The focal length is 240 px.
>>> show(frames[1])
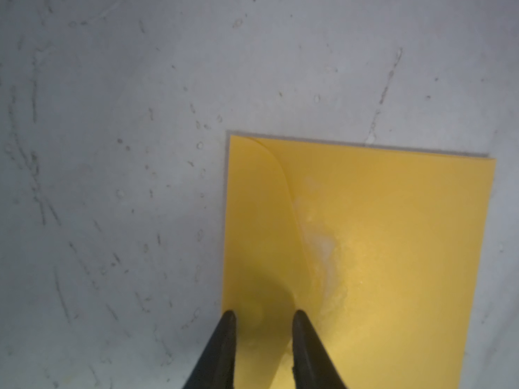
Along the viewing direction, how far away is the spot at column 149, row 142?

Approximately 3.6 inches

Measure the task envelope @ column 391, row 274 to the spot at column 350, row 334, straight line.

Approximately 1.2 inches

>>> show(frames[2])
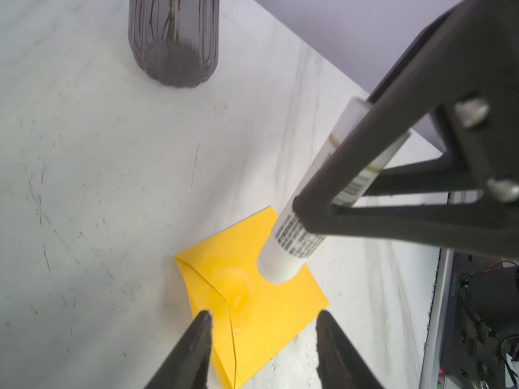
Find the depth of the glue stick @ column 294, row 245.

Approximately 4.5 inches

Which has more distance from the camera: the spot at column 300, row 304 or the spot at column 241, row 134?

The spot at column 241, row 134

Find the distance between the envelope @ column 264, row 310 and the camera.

Approximately 8.5 inches

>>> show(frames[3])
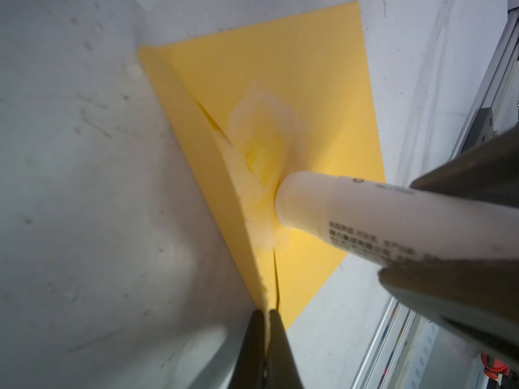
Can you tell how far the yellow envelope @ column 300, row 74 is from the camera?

Approximately 3.7 inches

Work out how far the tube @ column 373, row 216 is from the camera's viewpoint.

Approximately 2.8 inches

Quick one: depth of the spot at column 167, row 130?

Approximately 2.7 inches

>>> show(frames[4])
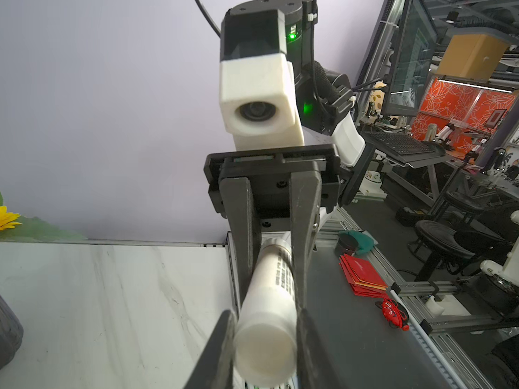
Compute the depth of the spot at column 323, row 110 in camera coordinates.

Approximately 9.9 inches

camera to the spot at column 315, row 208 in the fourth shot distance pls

Approximately 5.8 inches

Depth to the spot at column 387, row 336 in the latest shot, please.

Approximately 23.7 inches

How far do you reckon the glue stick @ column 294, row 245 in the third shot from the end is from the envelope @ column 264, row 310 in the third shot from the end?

Approximately 5.0 inches

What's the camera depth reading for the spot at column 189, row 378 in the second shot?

Approximately 2.8 inches

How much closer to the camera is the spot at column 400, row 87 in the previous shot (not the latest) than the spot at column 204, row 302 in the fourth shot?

16.7 inches

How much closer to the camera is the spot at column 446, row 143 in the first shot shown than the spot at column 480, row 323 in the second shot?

6.6 inches

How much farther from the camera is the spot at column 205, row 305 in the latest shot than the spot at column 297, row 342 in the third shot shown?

17.7 inches

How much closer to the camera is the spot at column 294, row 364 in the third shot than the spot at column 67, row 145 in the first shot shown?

0.8 inches

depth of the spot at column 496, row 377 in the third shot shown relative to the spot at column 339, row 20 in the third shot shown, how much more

Approximately 12.5 inches

